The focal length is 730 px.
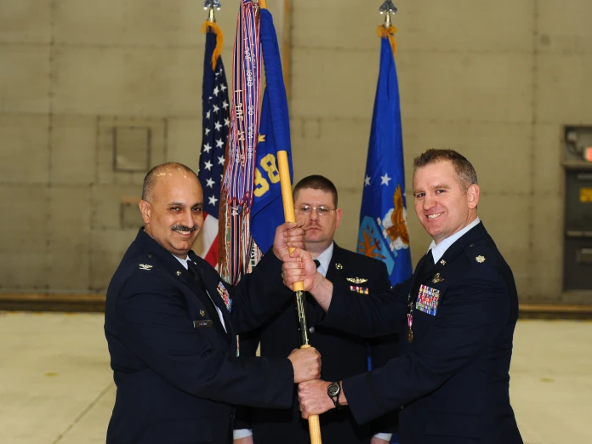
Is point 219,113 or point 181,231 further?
point 219,113

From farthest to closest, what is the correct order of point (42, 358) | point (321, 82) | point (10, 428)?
point (321, 82) → point (42, 358) → point (10, 428)

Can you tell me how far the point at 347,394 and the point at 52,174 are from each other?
940 centimetres

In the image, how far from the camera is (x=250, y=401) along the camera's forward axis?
2237 mm

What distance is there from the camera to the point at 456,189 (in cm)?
234

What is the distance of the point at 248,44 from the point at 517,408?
136 inches

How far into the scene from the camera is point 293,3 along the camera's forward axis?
10.9 meters

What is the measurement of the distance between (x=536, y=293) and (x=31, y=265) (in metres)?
7.49

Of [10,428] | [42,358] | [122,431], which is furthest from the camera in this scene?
[42,358]

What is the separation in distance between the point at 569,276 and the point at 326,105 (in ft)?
14.6

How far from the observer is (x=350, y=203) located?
10.7 m

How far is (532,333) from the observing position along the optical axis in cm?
867

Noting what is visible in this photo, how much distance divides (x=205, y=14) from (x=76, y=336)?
544 centimetres

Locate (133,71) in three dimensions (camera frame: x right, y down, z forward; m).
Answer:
(-2.44, -2.25, 10.88)

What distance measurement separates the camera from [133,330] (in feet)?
7.05

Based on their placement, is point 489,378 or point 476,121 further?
point 476,121

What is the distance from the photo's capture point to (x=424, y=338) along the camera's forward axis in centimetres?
228

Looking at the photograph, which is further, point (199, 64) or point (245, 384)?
point (199, 64)

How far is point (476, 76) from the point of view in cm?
1088

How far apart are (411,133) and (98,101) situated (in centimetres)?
469

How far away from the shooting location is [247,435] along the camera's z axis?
300 centimetres

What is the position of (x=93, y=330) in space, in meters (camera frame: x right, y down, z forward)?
(-2.32, 1.24, 8.31)

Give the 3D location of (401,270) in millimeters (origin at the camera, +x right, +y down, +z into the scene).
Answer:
(699, 326, 4856)
